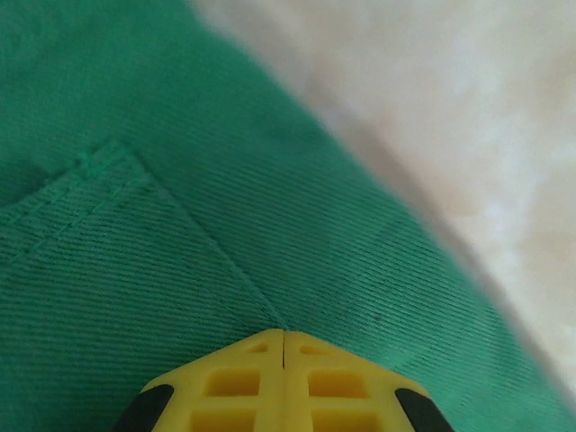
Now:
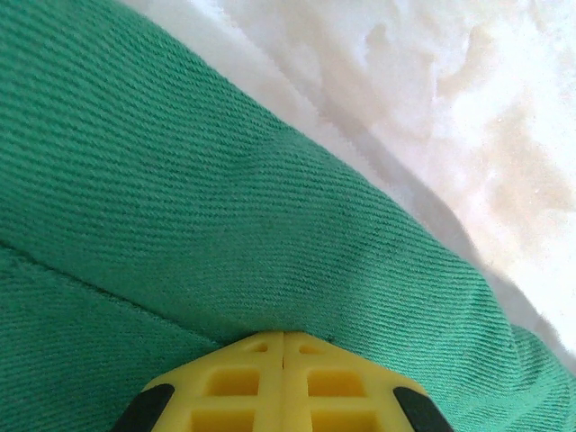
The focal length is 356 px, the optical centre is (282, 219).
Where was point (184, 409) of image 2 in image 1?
on the gripper
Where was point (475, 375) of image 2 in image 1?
hidden
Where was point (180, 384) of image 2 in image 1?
on the gripper
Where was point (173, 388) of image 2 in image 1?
on the gripper
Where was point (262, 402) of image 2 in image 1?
on the gripper
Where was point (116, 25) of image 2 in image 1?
out of view
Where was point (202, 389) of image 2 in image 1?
on the gripper
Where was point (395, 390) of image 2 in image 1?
on the gripper
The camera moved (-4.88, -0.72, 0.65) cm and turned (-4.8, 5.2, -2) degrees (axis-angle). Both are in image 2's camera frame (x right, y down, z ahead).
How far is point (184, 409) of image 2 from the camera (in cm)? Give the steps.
Match in image 1: it moves with the camera, so can't triangulate
Estimated depth ≈ 5.7 cm
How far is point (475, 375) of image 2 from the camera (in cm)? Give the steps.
Match in image 1: hidden, so can't triangulate
Estimated depth ≈ 10.9 cm
